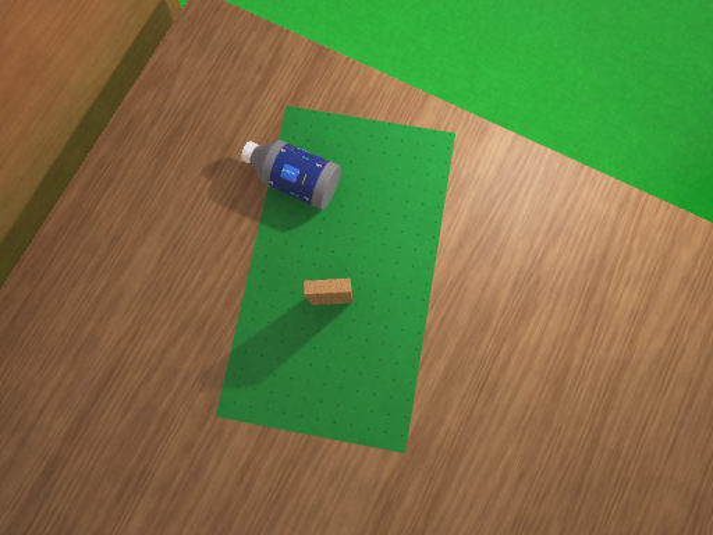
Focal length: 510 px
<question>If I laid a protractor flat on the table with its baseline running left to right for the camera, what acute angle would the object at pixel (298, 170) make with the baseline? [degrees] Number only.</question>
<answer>25</answer>
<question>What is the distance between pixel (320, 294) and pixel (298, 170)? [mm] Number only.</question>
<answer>181</answer>
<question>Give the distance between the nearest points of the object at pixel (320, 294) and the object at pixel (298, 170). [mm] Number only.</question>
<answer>114</answer>
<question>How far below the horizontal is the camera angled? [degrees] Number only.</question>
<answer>79</answer>
